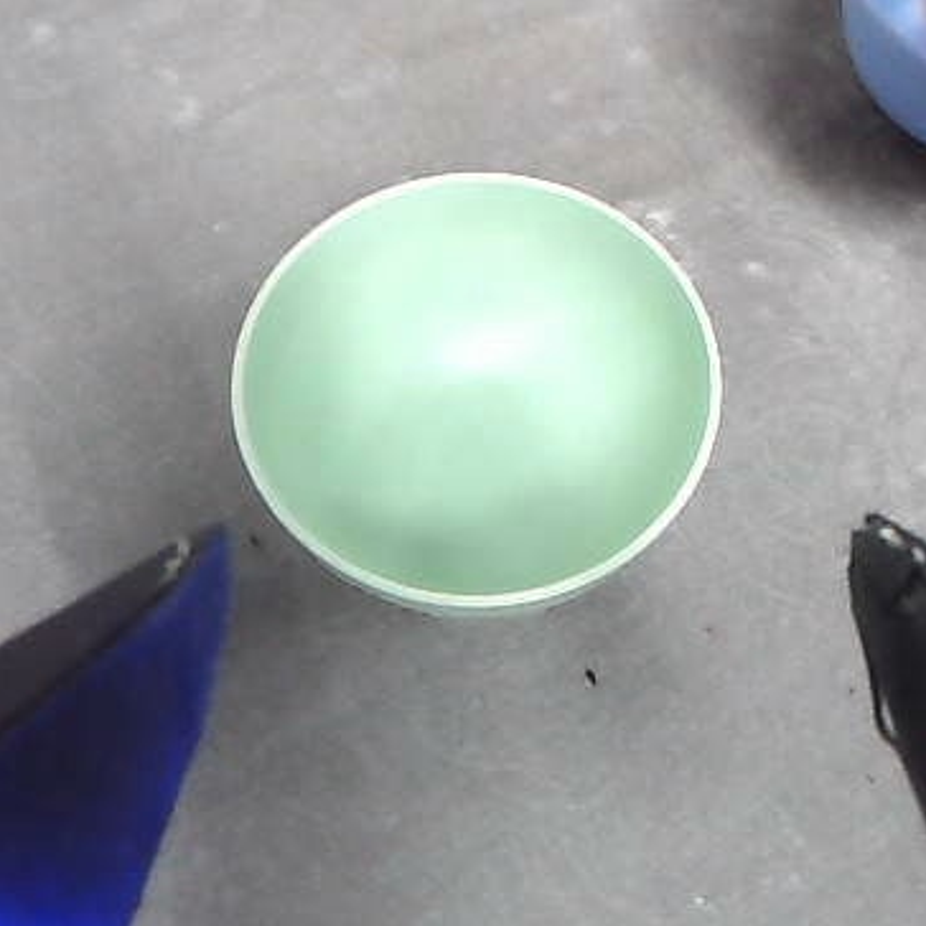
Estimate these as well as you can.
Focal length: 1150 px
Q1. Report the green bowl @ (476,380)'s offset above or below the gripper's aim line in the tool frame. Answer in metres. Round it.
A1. down by 0.10 m

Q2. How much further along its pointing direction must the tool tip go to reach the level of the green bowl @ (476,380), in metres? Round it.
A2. around 0.28 m

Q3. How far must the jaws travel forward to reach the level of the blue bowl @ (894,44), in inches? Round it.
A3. around 13 in

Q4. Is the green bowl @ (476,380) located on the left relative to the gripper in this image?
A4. yep

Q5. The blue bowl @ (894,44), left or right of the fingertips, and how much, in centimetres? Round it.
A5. right by 13 cm

